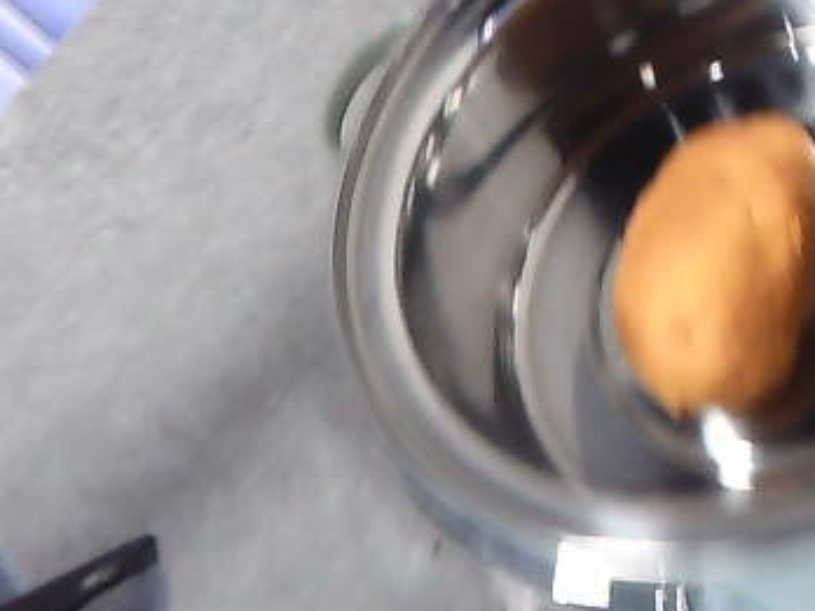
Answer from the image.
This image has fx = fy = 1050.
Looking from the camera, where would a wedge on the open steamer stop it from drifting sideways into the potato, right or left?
right
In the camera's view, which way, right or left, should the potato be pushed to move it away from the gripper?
right
